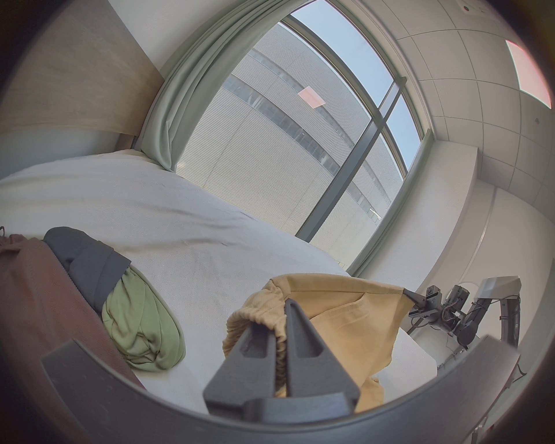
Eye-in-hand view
Tell me how far into the scene the point at (293, 211) sits, measured from the camera. Depth: 1.44 m.
As seen in the photo, which lies farther from the camera: the point at (325, 138) or the point at (367, 212)? The point at (367, 212) is deeper.
Which of the point at (212, 210) and the point at (178, 317) is at the front, depth-wise? The point at (178, 317) is closest.
Depth of the point at (366, 242) from the viewer? Looks like 1.84 m.
What depth does the camera see the point at (410, 240) at? It's about 1.52 m away.
Could you tell me how far apart the point at (293, 211) and the point at (366, 242) really are? Roughly 1.20 m.
